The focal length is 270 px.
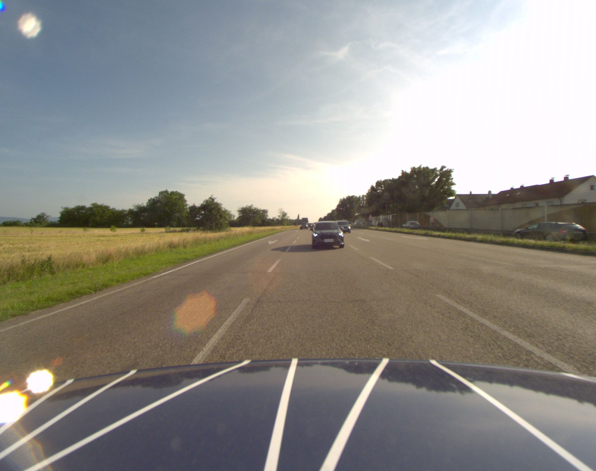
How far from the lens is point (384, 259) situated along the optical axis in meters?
10.8

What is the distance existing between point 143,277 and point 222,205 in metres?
33.0

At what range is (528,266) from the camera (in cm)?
840

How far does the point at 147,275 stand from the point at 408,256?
32.1 ft

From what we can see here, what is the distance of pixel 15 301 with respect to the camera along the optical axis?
6301mm

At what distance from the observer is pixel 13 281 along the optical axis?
8312mm

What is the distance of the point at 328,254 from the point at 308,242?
22.9 ft

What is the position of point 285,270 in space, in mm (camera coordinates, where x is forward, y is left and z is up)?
(9375, 457, -1208)

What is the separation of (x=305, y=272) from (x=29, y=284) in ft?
28.6

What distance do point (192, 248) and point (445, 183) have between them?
62.1m

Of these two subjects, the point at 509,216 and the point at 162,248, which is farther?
the point at 509,216

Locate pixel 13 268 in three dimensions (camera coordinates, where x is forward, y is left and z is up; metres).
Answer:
(8.54, 9.09, -1.06)

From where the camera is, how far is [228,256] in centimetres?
1404

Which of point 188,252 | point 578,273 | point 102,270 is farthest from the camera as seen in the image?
point 188,252

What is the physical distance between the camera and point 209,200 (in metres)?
41.7

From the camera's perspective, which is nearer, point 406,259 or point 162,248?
point 406,259

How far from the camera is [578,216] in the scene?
2229 cm

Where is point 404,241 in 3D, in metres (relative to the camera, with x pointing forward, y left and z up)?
(17.74, -7.00, -0.38)

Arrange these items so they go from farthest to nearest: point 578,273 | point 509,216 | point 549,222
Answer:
point 509,216
point 549,222
point 578,273

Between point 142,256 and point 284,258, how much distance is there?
23.9 feet

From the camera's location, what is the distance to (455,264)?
9025mm

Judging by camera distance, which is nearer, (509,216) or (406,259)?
(406,259)

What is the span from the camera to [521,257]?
10.1 metres
